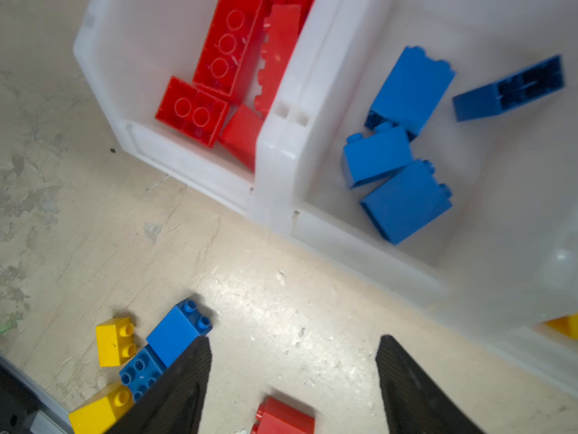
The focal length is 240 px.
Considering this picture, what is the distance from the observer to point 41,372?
9.12 inches

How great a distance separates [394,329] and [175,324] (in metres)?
0.16

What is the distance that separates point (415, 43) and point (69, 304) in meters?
0.35

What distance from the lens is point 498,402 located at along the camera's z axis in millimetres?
163

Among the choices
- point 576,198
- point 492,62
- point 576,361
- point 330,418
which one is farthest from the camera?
point 330,418

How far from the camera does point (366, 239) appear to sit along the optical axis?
0.14 meters

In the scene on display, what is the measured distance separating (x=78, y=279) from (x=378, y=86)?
0.960ft

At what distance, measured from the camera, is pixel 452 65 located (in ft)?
0.53

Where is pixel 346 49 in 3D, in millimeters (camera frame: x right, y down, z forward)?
(24, -66, 101)

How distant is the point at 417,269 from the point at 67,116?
30.7 centimetres

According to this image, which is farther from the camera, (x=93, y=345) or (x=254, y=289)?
(x=93, y=345)

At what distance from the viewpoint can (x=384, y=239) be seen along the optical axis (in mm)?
151

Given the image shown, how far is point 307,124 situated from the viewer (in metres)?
0.10

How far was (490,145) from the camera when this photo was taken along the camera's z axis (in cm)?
15.7

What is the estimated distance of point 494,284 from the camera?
4.18 inches

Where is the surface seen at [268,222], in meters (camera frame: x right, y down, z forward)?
(-0.012, 0.003, 0.150)

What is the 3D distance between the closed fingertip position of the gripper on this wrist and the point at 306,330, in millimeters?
97

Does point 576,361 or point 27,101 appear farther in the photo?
point 27,101

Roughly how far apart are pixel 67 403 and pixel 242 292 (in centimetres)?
19.5

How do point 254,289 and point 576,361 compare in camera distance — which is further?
point 254,289

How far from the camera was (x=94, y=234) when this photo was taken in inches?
8.67

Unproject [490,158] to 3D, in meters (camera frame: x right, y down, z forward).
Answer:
(0.130, -0.036, 0.154)

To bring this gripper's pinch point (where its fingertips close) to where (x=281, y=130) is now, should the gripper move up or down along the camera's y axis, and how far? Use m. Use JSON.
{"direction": "up", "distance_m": 0.085}

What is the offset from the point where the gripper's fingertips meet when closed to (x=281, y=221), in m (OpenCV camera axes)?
(-0.005, -0.047, 0.048)

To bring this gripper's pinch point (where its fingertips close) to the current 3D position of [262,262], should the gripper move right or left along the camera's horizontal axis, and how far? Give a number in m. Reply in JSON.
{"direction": "left", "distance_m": 0.022}

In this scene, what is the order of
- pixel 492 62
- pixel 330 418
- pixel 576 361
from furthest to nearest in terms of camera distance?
1. pixel 330 418
2. pixel 492 62
3. pixel 576 361

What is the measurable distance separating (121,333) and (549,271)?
0.27 metres
